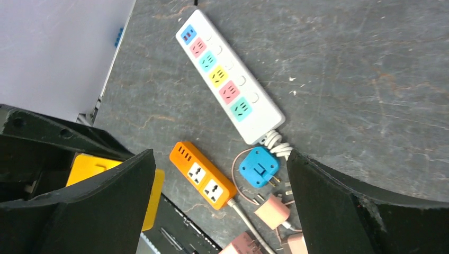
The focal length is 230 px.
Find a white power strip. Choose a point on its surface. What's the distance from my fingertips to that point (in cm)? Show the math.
Where the fingertips would meet: pixel (220, 153), depth ≈ 15.0 cm
White power strip: pixel (254, 114), depth ≈ 40.0 cm
Forward = object depth - fingertip depth = 40.0 - 15.0 = 25.0 cm
Right of the fingertips ≈ 5.7 cm
Down from the fingertips ≈ -4.1 cm
Distance = sqrt(forward^2 + right^2 + down^2) = sqrt(25.0^2 + 5.7^2 + (-4.1)^2) = 26.0 cm
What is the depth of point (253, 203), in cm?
42.1
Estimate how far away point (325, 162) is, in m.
0.367
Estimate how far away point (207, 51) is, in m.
0.458
